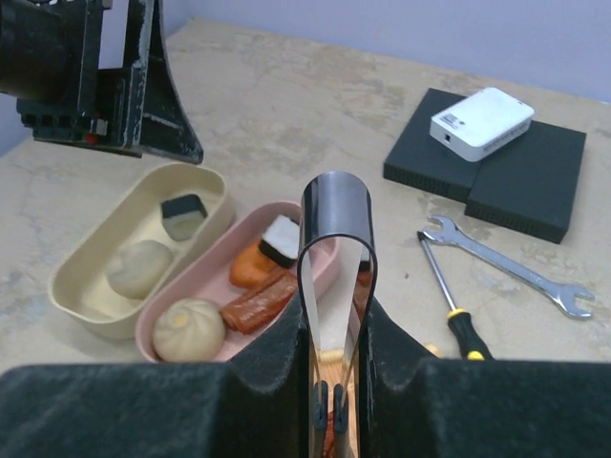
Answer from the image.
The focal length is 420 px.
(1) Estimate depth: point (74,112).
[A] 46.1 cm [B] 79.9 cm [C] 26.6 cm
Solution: C
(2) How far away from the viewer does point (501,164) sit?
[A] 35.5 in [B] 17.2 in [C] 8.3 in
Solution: B
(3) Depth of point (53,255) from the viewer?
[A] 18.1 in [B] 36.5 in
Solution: A
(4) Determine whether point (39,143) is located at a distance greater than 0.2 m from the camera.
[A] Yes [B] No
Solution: A
